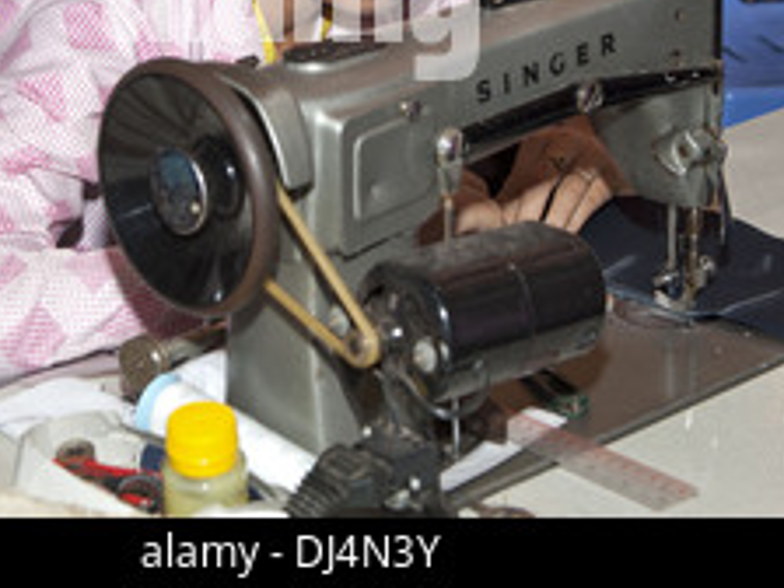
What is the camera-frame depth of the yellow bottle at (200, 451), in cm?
136.1
